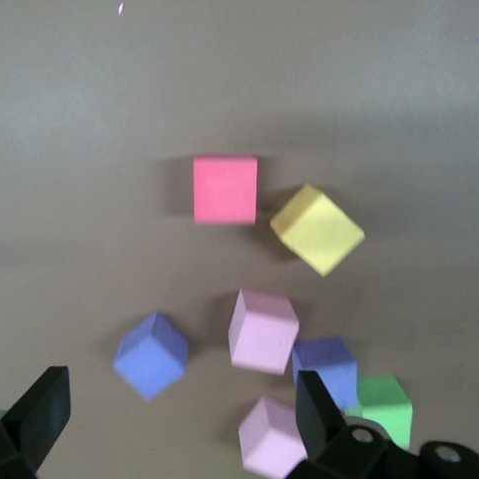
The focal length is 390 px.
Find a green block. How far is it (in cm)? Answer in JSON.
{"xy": [385, 404], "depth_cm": 45.9}
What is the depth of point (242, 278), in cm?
46.1
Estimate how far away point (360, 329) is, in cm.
48.4
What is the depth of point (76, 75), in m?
0.389
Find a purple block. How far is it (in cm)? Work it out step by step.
Position in the image: (265, 326)
Endpoints: (256, 369), (270, 294)
Size in the image = sqrt((270 - 256)^2 + (369 - 294)^2) = 76 px
Actual size ≈ 8.7 cm
Depth = focal length * actual size / size in the image = 390 * 8.7 / 76 = 44.6 cm
